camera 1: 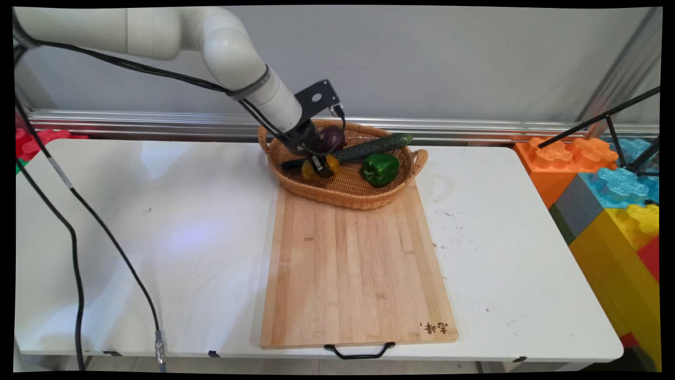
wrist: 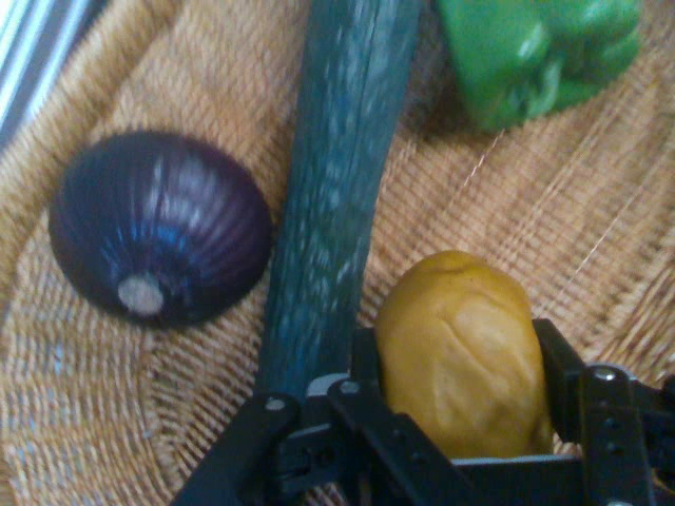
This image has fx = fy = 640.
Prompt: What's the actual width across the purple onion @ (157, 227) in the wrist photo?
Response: approximately 77 millimeters

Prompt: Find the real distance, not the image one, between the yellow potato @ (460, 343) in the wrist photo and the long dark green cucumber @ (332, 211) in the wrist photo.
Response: approximately 83 millimeters

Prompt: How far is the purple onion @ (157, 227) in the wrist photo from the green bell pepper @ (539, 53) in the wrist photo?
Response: approximately 140 millimeters

